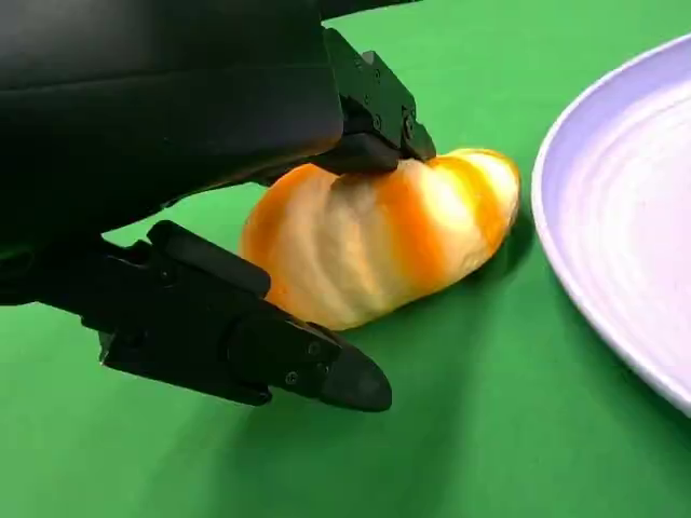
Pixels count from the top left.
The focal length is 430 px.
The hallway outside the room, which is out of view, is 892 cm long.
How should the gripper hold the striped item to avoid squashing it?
Gently, around its middle.
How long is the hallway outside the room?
892 cm
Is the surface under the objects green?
Yes, it's green.
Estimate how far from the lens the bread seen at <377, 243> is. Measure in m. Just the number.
0.133
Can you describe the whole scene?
A black robotic gripper reaches in from the left over a striped, bread-like item in orange and cream. The item rests on a bright green surface. Part of a pale, round-rimmed dish is visible at the right edge.
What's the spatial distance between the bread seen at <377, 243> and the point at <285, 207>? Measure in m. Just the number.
0.033
